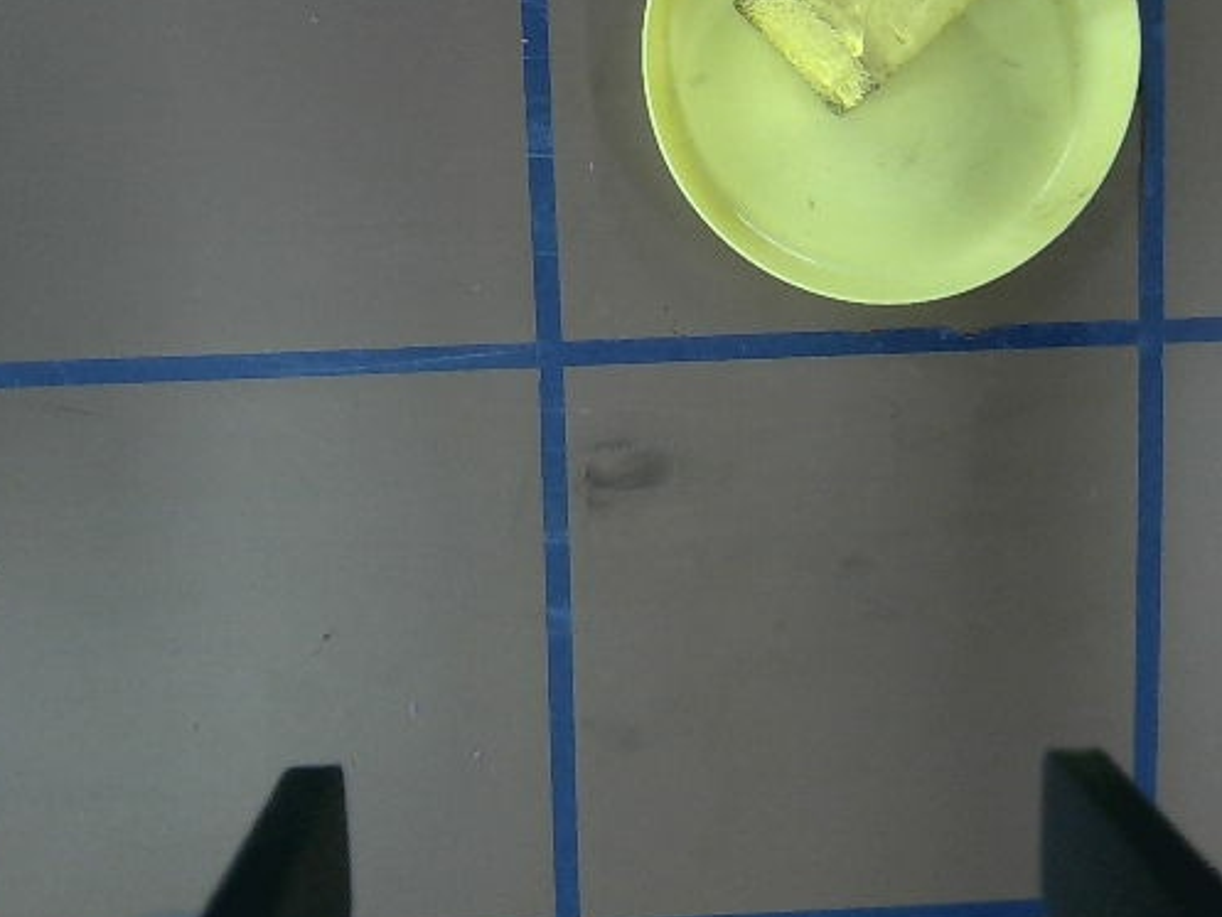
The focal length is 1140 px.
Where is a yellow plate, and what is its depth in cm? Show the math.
Pixel: (915, 197)
Edge pixels: (642, 49), (1137, 49)
Size in pixels = 1137 - 642 = 495 px
Physical size: about 18.4 cm
Distance = focal length * physical size / size in pixels = 1140 * 18.4 / 495 = 42.4 cm
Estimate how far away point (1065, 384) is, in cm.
45.1
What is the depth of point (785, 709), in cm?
46.0
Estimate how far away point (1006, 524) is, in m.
0.455
